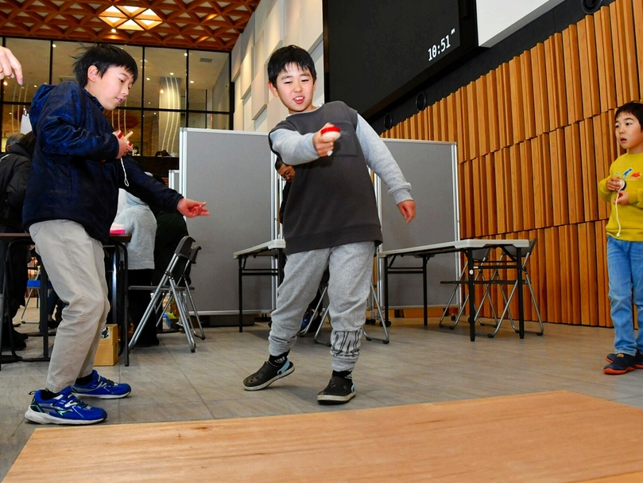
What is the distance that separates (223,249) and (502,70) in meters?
3.37

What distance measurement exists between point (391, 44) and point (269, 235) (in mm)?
3050

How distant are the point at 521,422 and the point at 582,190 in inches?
162

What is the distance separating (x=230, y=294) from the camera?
18.6 ft

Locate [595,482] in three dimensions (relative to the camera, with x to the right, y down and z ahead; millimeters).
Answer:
(489, 429, 1022)

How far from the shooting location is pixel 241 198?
5.69 m

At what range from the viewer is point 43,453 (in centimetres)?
127

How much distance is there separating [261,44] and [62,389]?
38.1ft

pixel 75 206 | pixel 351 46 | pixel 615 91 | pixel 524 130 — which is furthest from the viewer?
pixel 351 46

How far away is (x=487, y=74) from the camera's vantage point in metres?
6.07

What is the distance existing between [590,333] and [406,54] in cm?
395

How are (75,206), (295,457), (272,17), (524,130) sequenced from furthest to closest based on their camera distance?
(272,17) → (524,130) → (75,206) → (295,457)

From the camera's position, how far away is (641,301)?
8.87ft

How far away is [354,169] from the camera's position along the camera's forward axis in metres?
2.20

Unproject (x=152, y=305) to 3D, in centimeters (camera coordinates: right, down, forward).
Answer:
(-112, 43, 380)

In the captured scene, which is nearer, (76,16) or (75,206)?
(75,206)

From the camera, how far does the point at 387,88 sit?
7356mm

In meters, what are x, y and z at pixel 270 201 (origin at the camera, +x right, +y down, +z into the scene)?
(-0.51, -0.40, 5.76)

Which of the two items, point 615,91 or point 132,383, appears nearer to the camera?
point 132,383

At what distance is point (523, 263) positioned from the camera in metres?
5.24

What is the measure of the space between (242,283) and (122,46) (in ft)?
38.2

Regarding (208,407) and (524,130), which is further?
(524,130)

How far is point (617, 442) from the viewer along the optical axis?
1272mm
